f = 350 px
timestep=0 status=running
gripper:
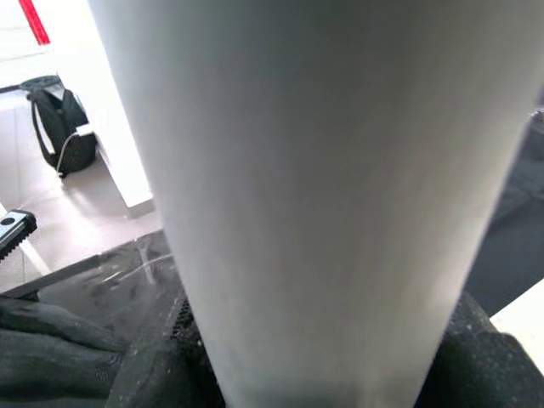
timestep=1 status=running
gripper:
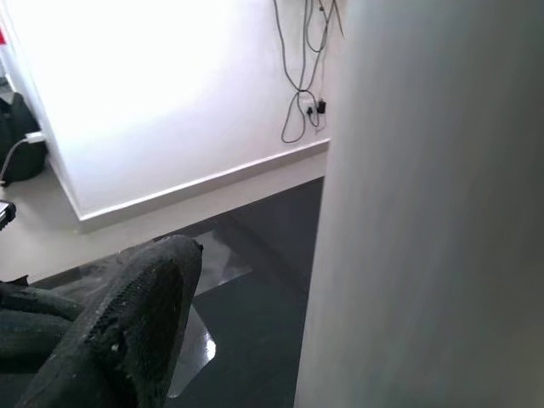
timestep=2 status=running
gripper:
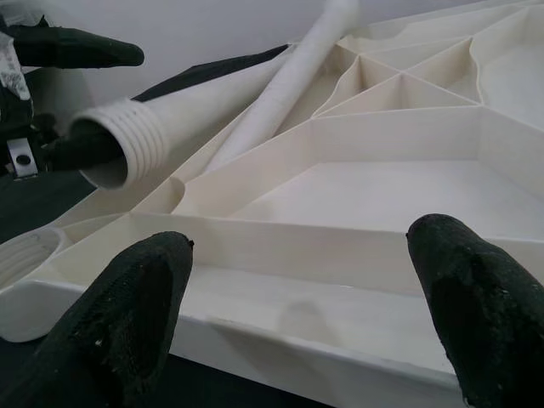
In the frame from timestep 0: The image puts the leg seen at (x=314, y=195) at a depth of 4 cm.
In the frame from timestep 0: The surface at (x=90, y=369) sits 13 cm from the camera.
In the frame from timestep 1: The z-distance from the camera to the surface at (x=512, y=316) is 4 cm.
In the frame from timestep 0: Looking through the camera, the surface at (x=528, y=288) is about 21 cm away.
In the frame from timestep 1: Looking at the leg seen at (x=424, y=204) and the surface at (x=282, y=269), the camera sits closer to the leg seen at (x=424, y=204).
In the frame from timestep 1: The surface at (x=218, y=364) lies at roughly 19 cm from the camera.
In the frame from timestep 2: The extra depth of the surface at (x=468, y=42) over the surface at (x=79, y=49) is 10 cm.
